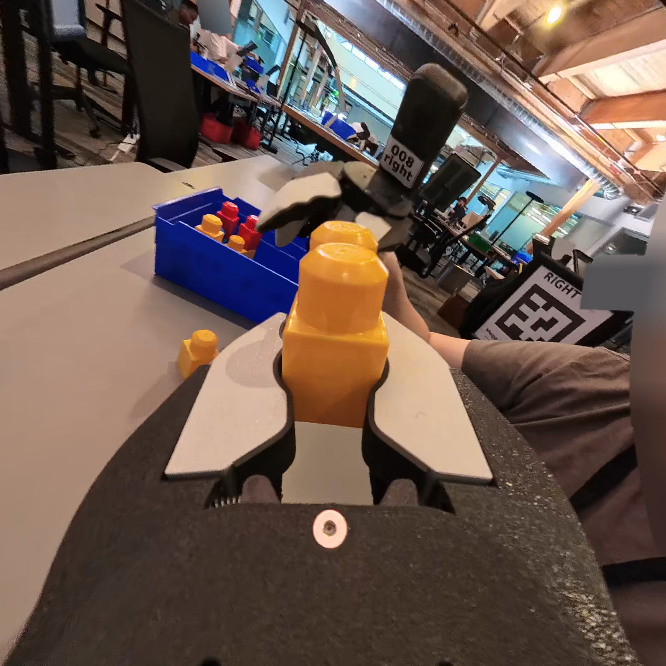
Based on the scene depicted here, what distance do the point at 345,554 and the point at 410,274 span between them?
4241mm

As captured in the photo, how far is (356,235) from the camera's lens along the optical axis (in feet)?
0.34

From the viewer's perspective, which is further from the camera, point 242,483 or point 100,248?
point 100,248

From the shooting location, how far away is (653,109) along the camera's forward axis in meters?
3.62

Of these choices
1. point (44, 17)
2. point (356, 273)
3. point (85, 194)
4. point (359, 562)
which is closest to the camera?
point (359, 562)

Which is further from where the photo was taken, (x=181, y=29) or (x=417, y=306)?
(x=417, y=306)

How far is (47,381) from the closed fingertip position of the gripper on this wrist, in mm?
280

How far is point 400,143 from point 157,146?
126.8 centimetres

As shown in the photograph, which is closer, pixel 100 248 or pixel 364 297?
pixel 364 297

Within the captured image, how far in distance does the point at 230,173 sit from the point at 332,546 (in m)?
1.27

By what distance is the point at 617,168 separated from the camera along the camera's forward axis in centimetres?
476.6

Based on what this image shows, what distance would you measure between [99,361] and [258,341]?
27.9 centimetres

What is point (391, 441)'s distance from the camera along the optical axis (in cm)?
6.9

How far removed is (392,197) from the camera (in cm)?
25.4

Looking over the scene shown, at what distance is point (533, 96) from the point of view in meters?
4.42

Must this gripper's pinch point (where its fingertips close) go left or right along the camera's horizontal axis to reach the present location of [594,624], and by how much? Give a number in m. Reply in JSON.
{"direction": "right", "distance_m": 0.041}

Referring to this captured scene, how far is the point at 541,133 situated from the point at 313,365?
271.65 inches

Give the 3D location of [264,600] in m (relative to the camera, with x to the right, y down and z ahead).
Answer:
(-0.010, 0.040, 0.041)

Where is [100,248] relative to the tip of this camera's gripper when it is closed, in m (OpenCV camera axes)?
(-0.342, -0.117, 0.267)

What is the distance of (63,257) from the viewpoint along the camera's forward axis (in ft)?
1.18

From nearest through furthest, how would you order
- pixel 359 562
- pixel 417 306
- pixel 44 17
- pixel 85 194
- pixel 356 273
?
pixel 359 562, pixel 356 273, pixel 85 194, pixel 44 17, pixel 417 306

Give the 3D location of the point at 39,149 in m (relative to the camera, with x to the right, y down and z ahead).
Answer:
(-0.758, -0.473, 0.720)

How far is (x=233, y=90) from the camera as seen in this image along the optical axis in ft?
10.97

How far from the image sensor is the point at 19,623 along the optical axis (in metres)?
0.16

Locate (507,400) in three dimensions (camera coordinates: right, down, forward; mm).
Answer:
(259, 100, 414)

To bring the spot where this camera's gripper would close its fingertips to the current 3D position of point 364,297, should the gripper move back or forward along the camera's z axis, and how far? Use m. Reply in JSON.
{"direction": "back", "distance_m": 0.066}

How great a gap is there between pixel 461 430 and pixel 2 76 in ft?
12.98
